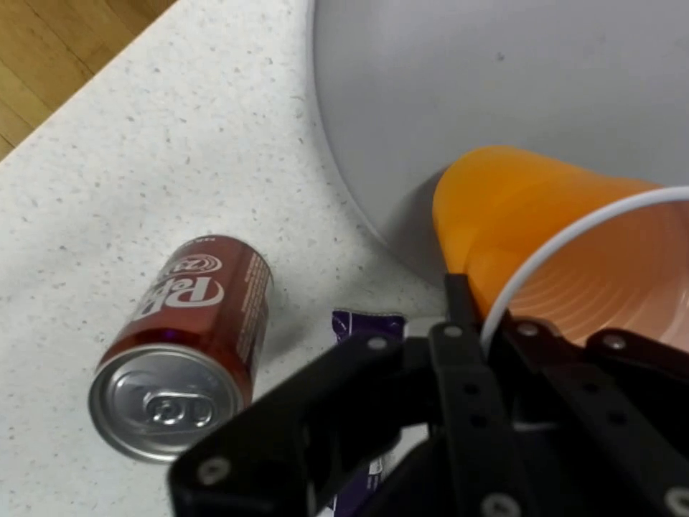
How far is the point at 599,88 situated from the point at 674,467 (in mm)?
220

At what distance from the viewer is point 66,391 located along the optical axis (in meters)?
0.313

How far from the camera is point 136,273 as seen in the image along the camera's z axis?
284 mm

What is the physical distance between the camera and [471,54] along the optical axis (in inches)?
9.44

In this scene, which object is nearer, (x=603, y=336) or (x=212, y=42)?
(x=603, y=336)

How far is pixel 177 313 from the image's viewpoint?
0.652 feet

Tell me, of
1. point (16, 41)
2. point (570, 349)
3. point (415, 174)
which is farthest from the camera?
point (16, 41)

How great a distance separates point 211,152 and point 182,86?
3.2 cm

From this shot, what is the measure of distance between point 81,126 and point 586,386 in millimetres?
246

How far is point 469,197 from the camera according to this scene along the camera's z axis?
0.633 feet

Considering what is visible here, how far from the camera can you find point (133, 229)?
0.274m

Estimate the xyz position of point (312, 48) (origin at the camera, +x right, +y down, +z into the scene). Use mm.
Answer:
(-13, -90, 224)

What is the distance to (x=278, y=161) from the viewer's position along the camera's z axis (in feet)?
0.857

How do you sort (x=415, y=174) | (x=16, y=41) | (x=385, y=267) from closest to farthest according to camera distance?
1. (x=415, y=174)
2. (x=385, y=267)
3. (x=16, y=41)

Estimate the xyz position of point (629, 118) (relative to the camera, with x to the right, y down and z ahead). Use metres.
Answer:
(0.141, -0.070, 0.252)

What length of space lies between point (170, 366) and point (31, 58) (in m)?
1.100

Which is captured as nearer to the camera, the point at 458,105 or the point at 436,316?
the point at 458,105

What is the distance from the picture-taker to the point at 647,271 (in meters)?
0.180

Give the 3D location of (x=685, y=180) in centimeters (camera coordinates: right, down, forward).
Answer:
(17.8, -4.1, 26.5)

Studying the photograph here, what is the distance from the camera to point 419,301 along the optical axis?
29.5cm

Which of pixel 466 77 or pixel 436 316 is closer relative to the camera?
pixel 466 77

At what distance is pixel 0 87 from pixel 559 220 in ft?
4.041

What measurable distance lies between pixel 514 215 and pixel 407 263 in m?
0.126
